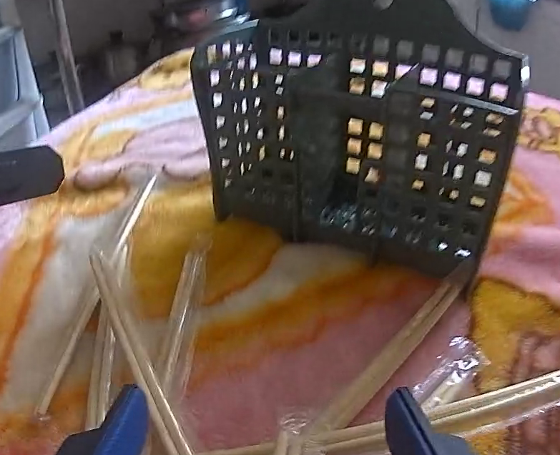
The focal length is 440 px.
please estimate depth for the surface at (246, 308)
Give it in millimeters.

The surface at (246, 308) sits about 225 millimeters away.

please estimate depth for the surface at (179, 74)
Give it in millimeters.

The depth is 615 millimeters.

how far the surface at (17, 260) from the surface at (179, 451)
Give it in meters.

0.205 meters or so.

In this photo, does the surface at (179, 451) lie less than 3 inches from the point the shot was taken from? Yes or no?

no

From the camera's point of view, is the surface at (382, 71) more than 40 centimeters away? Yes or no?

no

